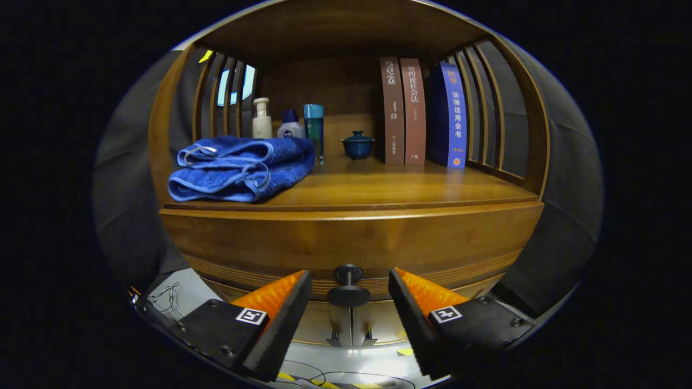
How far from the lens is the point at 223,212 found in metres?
0.14

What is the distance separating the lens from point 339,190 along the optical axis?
0.18 meters

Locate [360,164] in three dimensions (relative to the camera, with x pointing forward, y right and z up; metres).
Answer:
(0.318, 0.019, 0.079)

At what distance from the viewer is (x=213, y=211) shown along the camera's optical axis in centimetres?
14.2

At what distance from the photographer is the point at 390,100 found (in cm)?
26.4

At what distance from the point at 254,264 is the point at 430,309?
0.16 meters

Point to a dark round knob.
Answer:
[348, 290]

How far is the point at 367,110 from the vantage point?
0.41m

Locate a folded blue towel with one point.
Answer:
(240, 167)

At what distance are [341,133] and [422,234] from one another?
15.58 inches

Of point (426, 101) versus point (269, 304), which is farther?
point (426, 101)

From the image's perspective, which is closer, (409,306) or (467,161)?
(409,306)

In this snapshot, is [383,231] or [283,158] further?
[283,158]

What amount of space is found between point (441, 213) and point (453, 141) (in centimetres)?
22.9

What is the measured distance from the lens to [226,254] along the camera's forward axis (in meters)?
0.15

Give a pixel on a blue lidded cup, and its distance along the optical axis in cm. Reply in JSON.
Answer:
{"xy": [357, 145], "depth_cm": 34.1}

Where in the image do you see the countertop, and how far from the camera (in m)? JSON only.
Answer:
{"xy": [389, 186], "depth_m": 0.188}

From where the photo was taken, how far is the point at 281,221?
132mm

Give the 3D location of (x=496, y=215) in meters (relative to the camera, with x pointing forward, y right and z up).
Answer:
(0.131, 0.146, -0.016)

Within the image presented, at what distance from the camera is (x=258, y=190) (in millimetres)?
139

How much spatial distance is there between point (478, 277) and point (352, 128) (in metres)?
0.46
